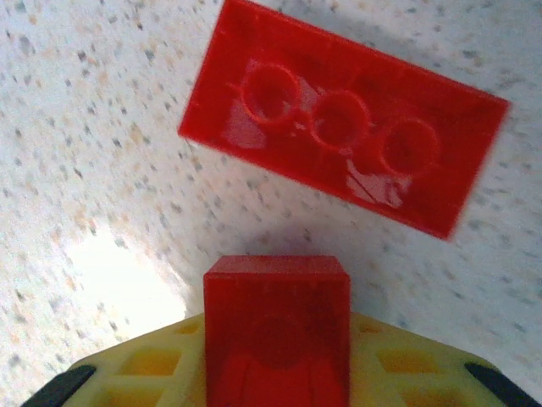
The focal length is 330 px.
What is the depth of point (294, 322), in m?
0.071
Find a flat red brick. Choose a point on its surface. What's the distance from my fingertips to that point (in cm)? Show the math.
Where the fingertips would meet: pixel (277, 330), depth ≈ 9.3 cm
Flat red brick: pixel (343, 161), depth ≈ 7.3 cm
Forward = object depth - fingertip depth = 7.3 - 9.3 = -2.0 cm
Right of the fingertips ≈ 1.4 cm
Down from the fingertips ≈ -4.5 cm
Total distance = √(forward² + right² + down²) = √((-2.0)² + 1.4² + (-4.5)²) = 5.1 cm
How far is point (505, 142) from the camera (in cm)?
9.1
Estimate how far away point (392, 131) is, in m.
0.070
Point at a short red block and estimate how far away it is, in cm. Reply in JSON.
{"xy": [277, 331], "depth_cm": 7.1}
